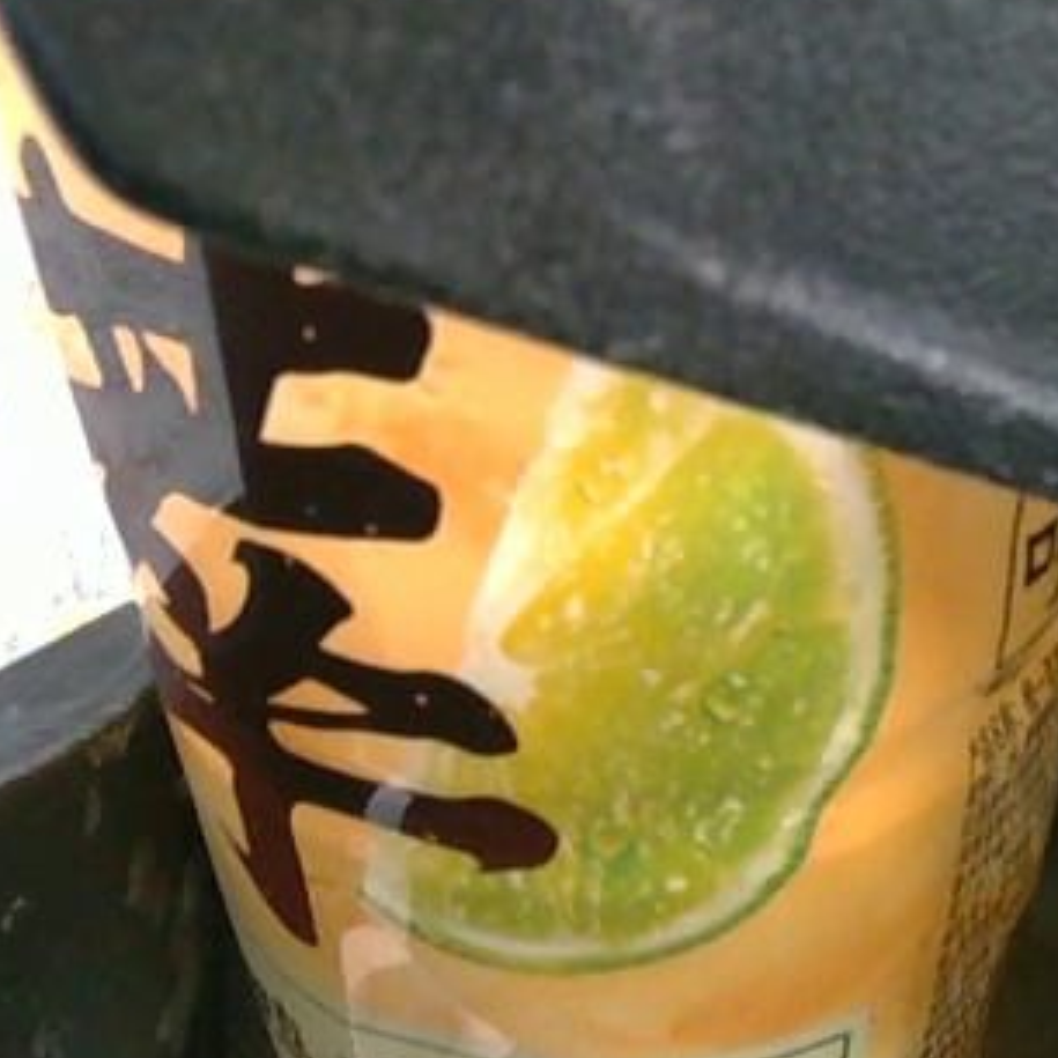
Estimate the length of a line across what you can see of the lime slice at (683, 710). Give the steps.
Physical size ≈ 2.1 cm
Opposite edges: (473, 629), (846, 773)
Size in pixels = √((846 - 473)² + (773 - 629)²) = 400 px
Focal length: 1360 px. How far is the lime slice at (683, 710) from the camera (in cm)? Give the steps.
Distance from the camera = focal length · physical size / size in pixels = 1360 · 2.1 / 400 = 7.1 cm
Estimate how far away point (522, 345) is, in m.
0.060
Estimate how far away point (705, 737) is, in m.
0.069
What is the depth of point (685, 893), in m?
0.073
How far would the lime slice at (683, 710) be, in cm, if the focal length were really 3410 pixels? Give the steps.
Distance from the camera = focal length · physical size / size in pixels = 3410 · 2.1 / 400 = 17.9 cm
